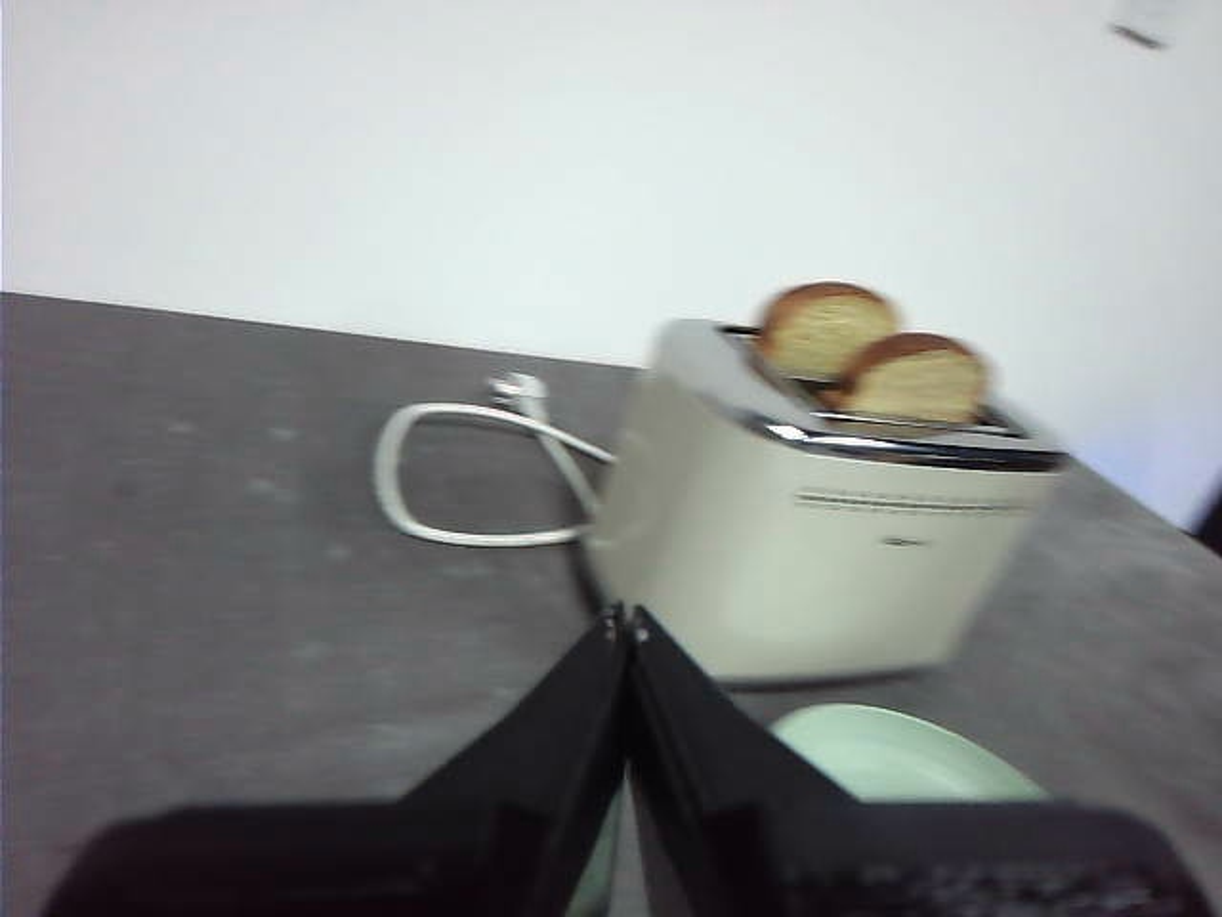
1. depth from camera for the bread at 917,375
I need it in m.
Approx. 0.457m
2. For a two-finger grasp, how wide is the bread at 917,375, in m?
Approx. 0.049m
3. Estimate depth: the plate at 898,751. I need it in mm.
Approx. 491mm
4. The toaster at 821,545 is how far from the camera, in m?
Approx. 0.454m
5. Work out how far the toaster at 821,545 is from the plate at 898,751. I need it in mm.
Approx. 135mm
